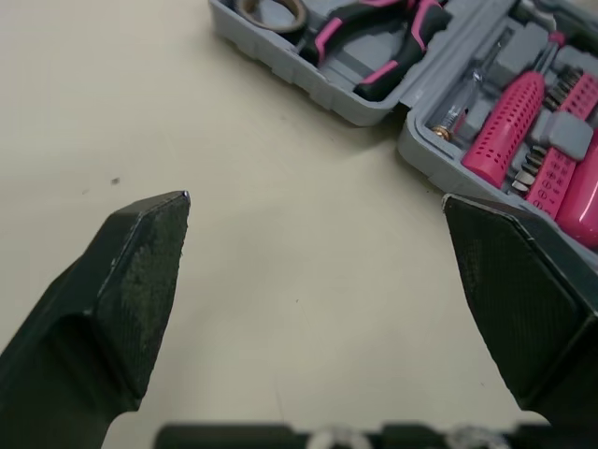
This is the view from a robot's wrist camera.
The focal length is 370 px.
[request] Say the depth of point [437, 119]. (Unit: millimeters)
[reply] 210mm.
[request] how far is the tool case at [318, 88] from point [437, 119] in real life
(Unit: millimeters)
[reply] 71mm.
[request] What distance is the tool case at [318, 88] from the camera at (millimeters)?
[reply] 205mm.
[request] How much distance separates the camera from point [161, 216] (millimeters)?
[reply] 78mm.
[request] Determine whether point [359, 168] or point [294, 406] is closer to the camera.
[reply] Point [294, 406].
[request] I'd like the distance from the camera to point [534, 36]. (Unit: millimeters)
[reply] 251mm.
